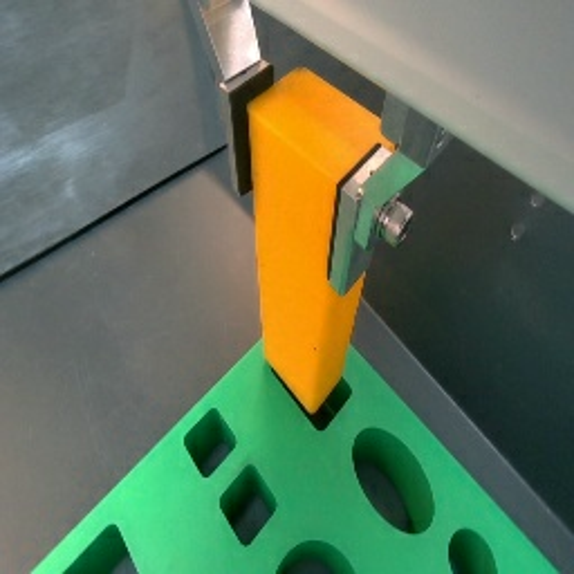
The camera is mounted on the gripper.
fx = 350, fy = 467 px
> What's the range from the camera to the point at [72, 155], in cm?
Looks like 37.7 cm.
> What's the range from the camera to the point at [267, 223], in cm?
Looks like 15.5 cm.
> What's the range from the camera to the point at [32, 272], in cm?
Looks like 35.8 cm.
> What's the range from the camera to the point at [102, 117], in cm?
Looks like 39.0 cm.
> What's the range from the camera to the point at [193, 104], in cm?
Looks like 43.5 cm.
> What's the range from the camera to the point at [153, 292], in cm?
Looks like 34.6 cm.
